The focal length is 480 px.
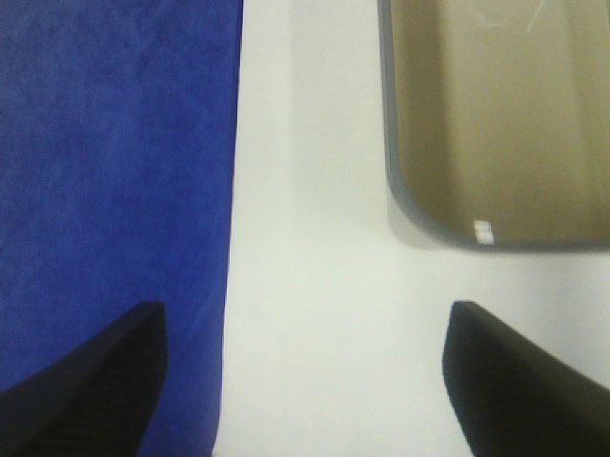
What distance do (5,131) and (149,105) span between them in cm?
14.7

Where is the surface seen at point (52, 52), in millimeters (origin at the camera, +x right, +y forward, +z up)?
(-257, 491, 162)

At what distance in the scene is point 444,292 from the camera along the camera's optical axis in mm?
429

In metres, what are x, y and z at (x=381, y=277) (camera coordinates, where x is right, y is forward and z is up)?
(0.070, 0.435, -0.060)

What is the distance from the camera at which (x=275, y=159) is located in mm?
460

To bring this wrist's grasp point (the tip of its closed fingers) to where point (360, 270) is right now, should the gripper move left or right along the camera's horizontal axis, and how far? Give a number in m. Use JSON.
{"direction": "right", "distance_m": 0.051}

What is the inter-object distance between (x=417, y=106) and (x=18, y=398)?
43.0 cm

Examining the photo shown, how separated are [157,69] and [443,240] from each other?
0.325 metres

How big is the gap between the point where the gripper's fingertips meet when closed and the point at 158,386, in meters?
0.037

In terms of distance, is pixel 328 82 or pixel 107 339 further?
pixel 328 82

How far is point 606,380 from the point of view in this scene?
40.9cm

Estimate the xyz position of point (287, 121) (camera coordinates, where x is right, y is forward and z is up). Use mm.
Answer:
(-17, 466, 89)

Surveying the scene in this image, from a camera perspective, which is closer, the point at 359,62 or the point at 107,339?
the point at 107,339

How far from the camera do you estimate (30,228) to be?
46.4 centimetres

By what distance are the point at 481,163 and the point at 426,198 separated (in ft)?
0.200

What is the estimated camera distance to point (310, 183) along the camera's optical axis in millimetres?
454

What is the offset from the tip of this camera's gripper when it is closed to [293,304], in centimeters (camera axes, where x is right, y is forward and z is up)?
(-1.1, 31.5, -5.3)

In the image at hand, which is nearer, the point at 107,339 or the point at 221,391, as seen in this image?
the point at 107,339

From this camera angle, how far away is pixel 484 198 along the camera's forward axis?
0.439 meters

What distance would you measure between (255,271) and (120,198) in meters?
0.151

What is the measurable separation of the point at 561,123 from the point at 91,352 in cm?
46.4

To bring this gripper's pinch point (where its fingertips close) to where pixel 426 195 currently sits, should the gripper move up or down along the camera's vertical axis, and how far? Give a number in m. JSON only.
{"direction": "up", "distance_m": 0.046}

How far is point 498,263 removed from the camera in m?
0.431

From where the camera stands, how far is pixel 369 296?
1.419ft

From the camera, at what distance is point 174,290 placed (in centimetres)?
44.5
